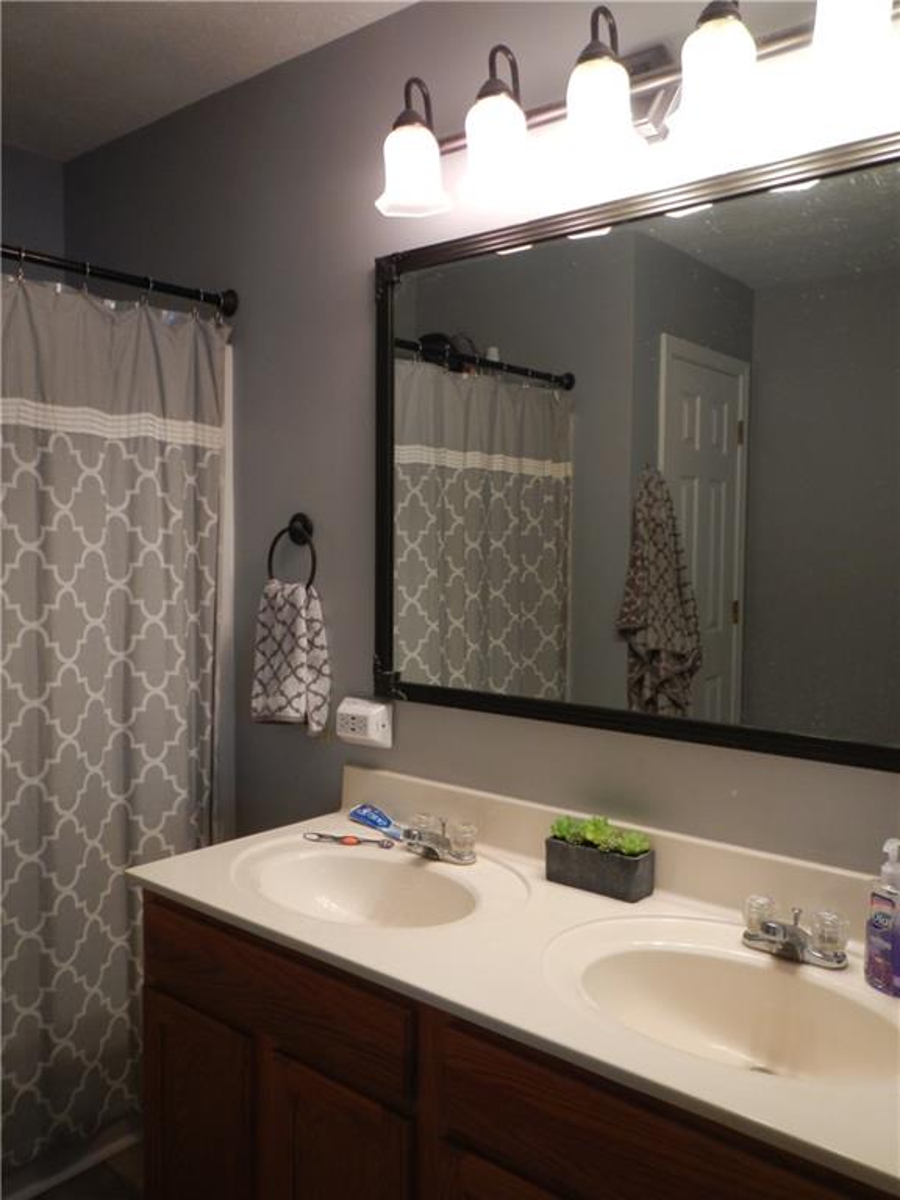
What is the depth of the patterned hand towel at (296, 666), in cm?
222.9
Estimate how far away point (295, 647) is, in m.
2.192
